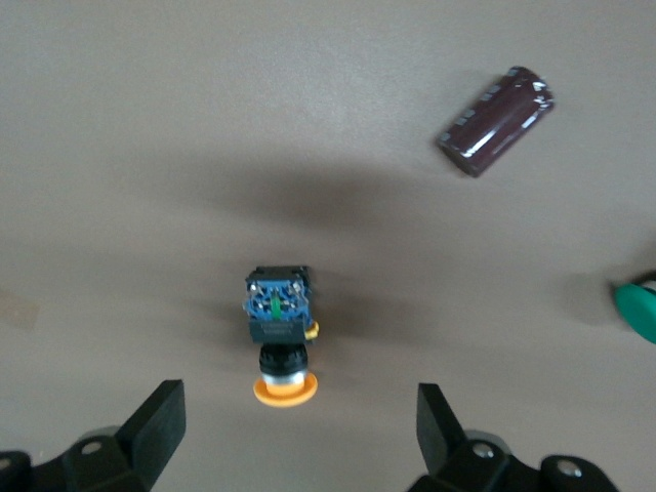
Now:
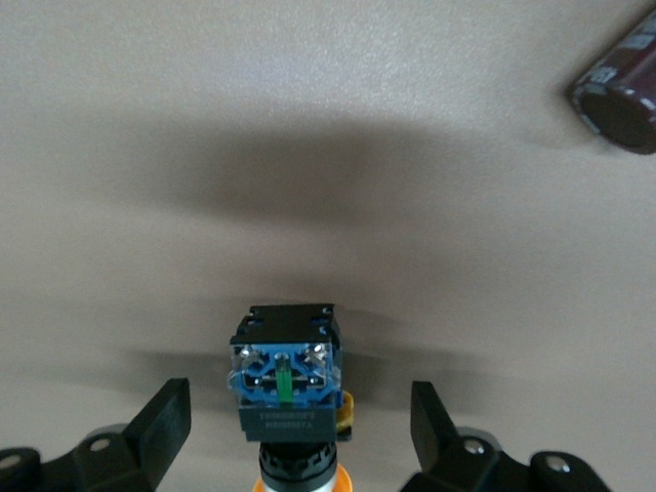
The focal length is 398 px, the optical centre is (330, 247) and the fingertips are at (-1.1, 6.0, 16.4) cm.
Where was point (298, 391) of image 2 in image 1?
[284, 311]
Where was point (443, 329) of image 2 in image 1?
[377, 283]
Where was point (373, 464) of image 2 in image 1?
[332, 375]
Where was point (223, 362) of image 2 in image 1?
[238, 303]
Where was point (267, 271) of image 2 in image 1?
[266, 245]
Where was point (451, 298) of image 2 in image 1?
[380, 264]
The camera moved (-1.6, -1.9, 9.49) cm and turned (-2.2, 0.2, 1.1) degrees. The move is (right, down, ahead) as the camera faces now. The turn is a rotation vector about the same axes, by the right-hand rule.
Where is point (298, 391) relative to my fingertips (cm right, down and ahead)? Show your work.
In image 1: (284, 311)
Lens distortion: small
With the camera's turn undone = (284, 311) rotated by (2.2, -0.2, -1.1) degrees = (284, 296)
Disparity in y = 296 − 391 = -95 px
Pixels from centre = 296 − 247 = 49 px
Depth = (focal length × move down − pixels from centre × move ahead) / disparity = (398 × (-1.9) − 49 × 9.49) / (-95) = (-756.2 − 465.01) / (-95) = -1221.21 / (-95) = 12.9 cm
Right of the camera = (x − centre x) × depth / focal length = (298 − 330) × 12.9 / 398 = -1.0 cm
Down from the camera = (y − centre y) × depth / focal length = (391 − 247) × 12.9 / 398 = 4.7 cm
From the fingertips = (right, down, depth) − fingertips = (-1.0, 4.7, 12.9) − (-1.1, 6.0, 16.4) = (0.1, -1.3, -3.5) cm
Would the fingertips close on that exact spot? maybe
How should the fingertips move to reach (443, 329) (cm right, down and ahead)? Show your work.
In image 1: (377, 283)
Lens distortion: small
With the camera's turn undone = (377, 283) rotated by (2.2, -0.2, -1.1) degrees = (376, 267)
Disparity in x = 376 − 443 = -67 px
Pixels from centre = 376 − 330 = 46 px
Depth = (focal length × move right − pixels from centre × move ahead) / disparity = (398 × (-1.6) − 46 × 9.49) / (-67) = (-636.8 − 436.54) / (-67) = -1073.34 / (-67) = 16.0 cm
Right of the camera = (x − centre x) × depth / focal length = (443 − 330) × 16.0 / 398 = 4.5 cm
Down from the camera = (y − centre y) × depth / focal length = (329 − 247) × 16.0 / 398 = 3.3 cm
From the fingertips = (right, down, depth) − fingertips = (4.5, 3.3, 16.0) − (-1.1, 6.0, 16.4) = (5.6, -2.7, -0.4) cm
Would the fingertips close on that exact spot? no
